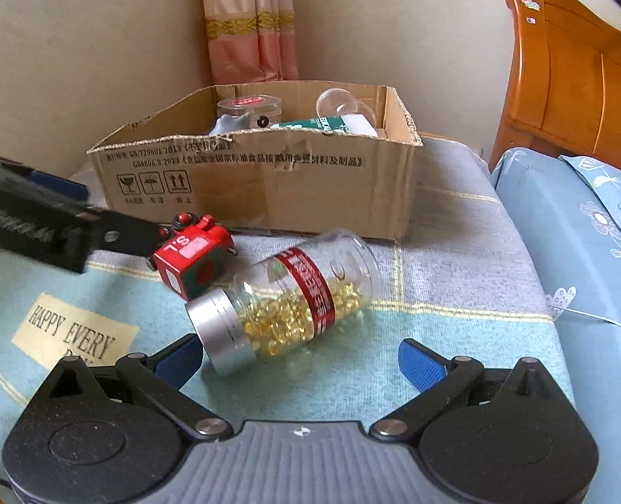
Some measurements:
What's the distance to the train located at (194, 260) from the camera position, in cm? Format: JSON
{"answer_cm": 16.4}
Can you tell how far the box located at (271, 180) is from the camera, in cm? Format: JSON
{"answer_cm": 18.8}
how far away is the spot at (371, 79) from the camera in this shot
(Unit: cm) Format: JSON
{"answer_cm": 90.1}
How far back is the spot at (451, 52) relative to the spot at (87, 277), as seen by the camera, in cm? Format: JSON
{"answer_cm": 57.5}
